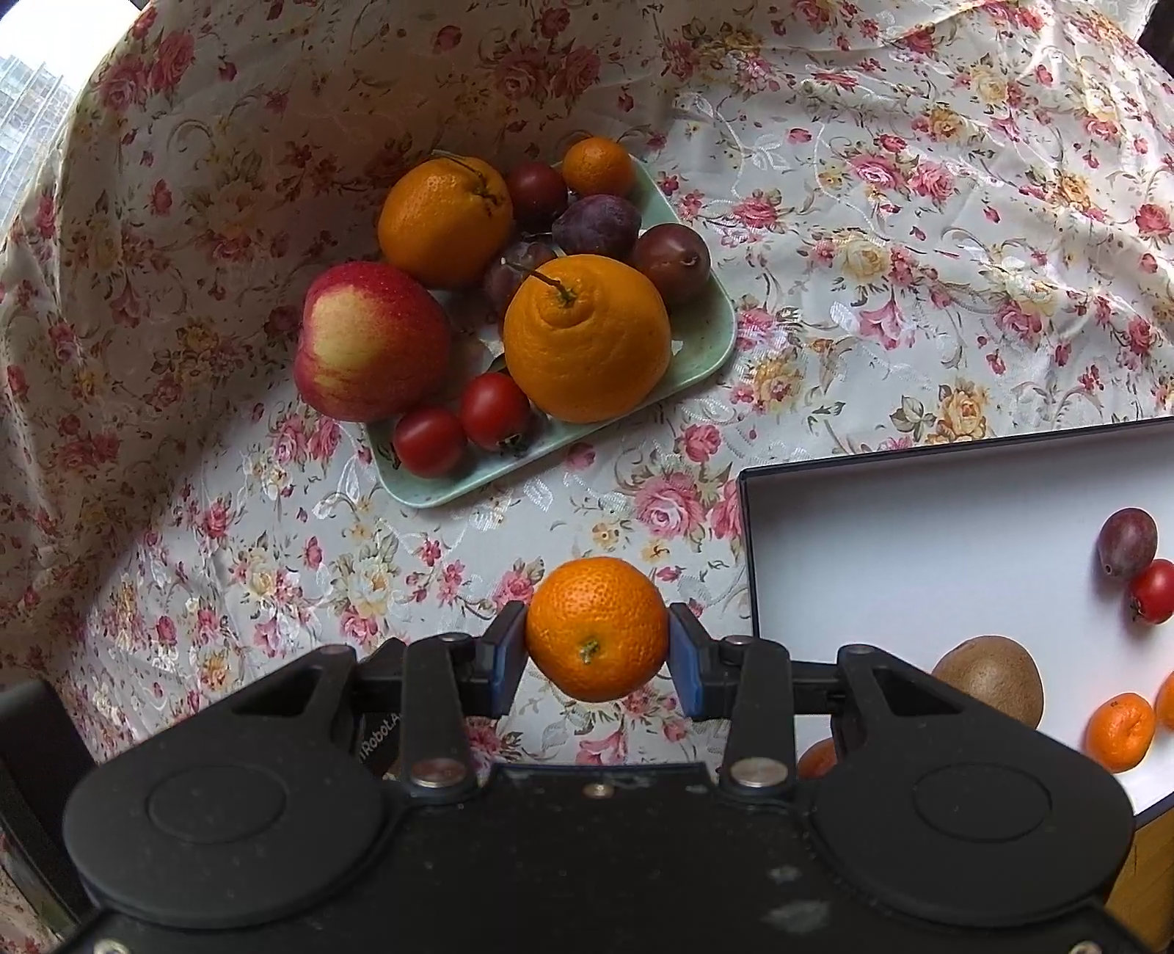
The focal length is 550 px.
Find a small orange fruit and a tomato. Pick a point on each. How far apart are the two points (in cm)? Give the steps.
Small orange fruit: at (446, 216), depth ≈ 20.9 cm
Tomato: at (430, 442), depth ≈ 23.1 cm
Offset in the image plane ≈ 9.6 cm
Depth offset = 23.1 − 20.9 = 2.2 cm
Total distance = √(offset in the image plane² + depth offset²) = √(9.6² + 2.2²) = 9.8 cm
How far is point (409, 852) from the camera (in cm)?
4.3
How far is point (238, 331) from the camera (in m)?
0.26
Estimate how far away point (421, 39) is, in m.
0.17
